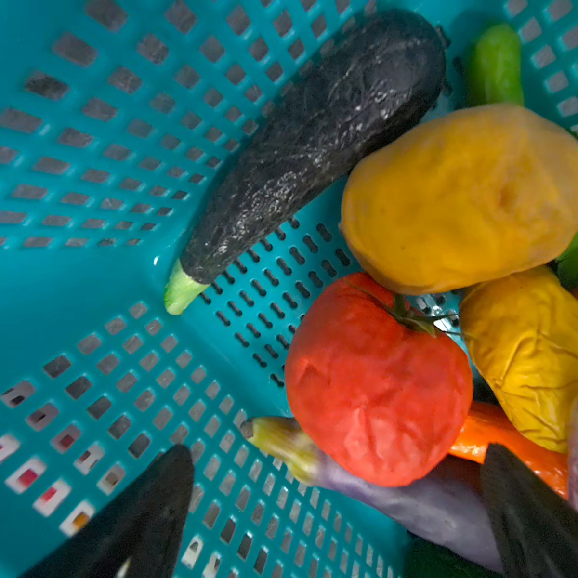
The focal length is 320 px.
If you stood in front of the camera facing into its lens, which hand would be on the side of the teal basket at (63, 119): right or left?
Right.
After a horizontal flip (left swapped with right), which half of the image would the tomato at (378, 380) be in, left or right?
Left.
